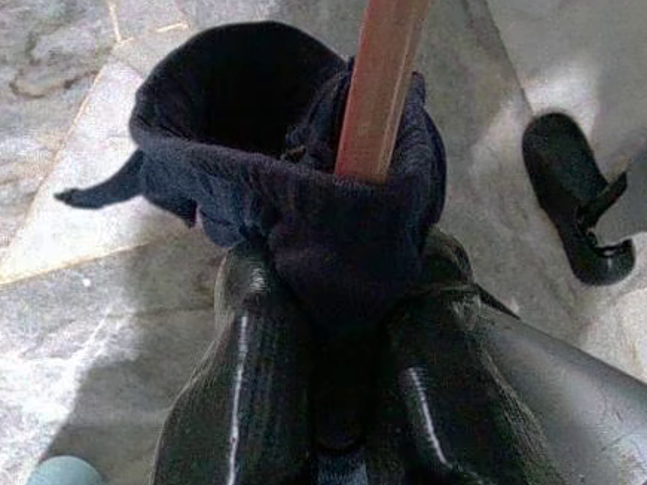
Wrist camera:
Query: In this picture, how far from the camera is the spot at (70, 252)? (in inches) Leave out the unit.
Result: 25.9
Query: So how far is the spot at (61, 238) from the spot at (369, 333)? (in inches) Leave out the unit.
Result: 25.9
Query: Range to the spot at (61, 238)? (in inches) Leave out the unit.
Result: 25.9
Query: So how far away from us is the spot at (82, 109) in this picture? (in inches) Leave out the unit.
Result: 26.0
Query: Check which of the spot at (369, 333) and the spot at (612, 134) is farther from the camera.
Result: spot at (612, 134)
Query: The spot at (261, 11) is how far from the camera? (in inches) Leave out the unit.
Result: 26.5
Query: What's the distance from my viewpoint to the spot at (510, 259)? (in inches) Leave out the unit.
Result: 26.9
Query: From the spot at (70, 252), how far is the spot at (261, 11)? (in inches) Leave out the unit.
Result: 13.6
